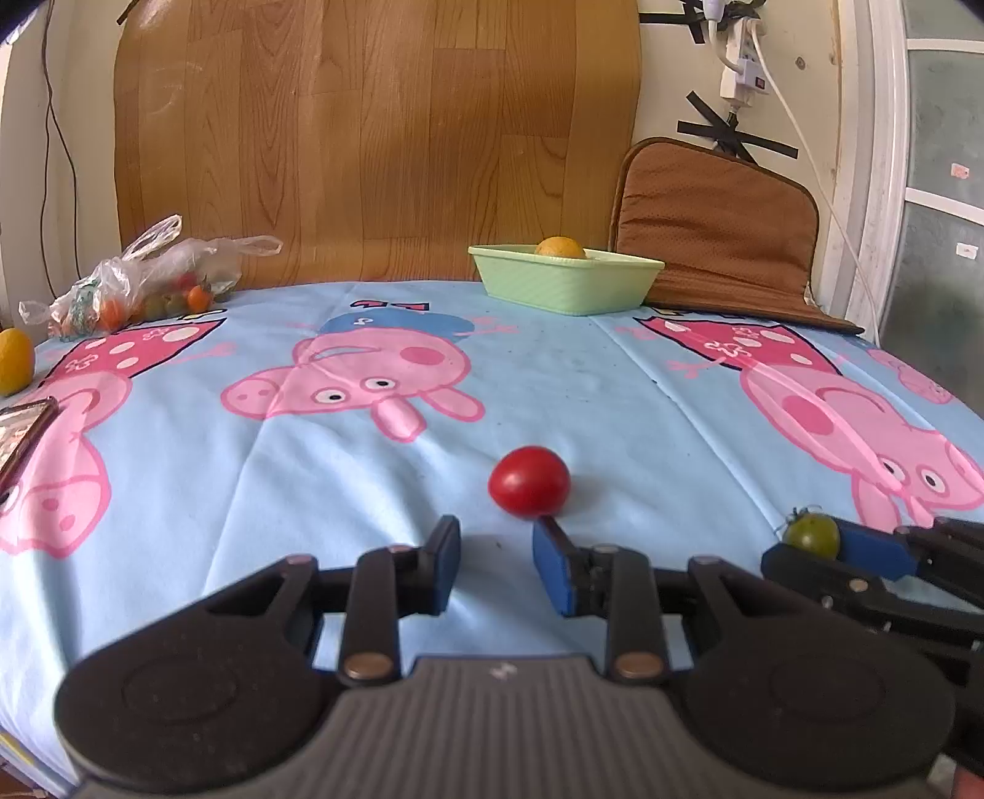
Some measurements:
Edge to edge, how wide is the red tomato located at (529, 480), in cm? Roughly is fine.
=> 3 cm.
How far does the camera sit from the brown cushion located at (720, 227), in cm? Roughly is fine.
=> 58 cm.
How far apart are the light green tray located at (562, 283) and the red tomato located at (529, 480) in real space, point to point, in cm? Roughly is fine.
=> 28 cm.
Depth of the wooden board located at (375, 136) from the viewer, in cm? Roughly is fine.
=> 48 cm.
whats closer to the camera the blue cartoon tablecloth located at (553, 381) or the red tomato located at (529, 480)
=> The red tomato.
